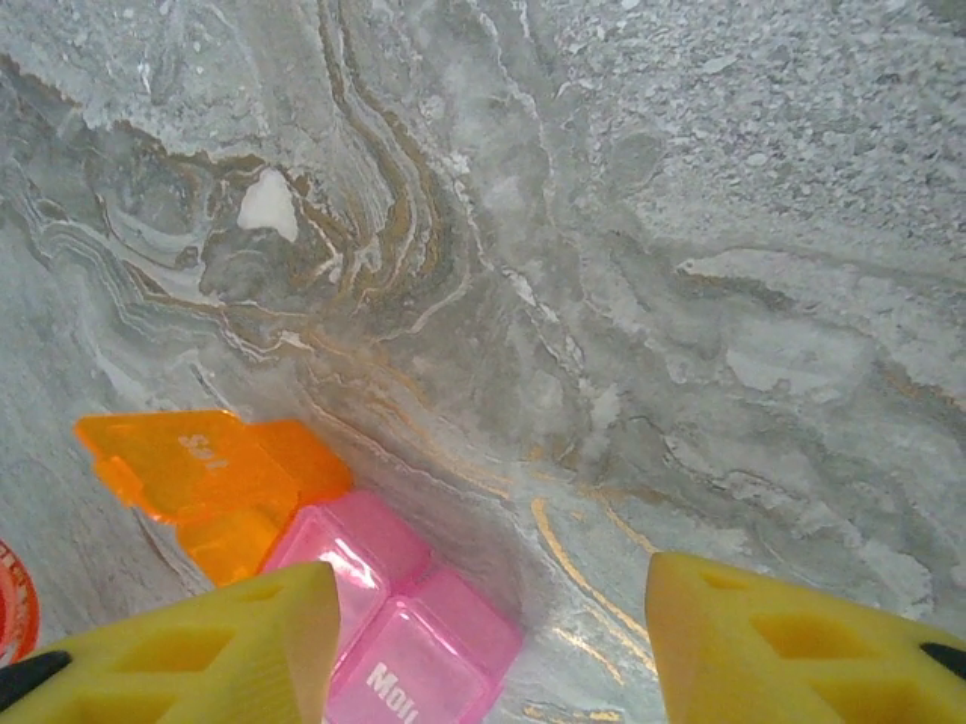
Of the two upright gridlines in a rule-of-thirds overlay, which one, left or right, is more distant from the orange cap located at (222,478)?
A) right
B) left
Answer:
A) right
Does the orange cap located at (222,478) lie within pixel columns 0 to width / 2?
A) yes
B) no
Answer:
A) yes
